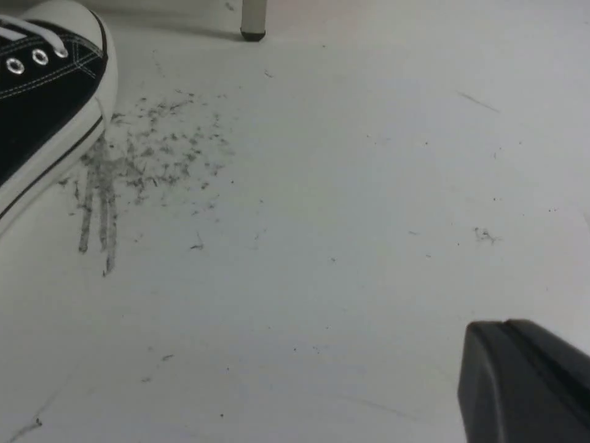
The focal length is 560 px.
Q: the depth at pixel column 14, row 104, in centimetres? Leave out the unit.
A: 31.1
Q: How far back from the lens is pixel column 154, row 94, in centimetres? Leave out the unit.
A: 41.8
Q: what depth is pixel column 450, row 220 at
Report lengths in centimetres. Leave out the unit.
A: 33.4
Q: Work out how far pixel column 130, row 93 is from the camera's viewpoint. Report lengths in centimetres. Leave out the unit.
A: 41.7
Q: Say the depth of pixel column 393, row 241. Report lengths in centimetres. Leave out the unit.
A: 31.8
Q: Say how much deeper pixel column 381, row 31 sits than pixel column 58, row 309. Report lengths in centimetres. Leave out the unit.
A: 25.7
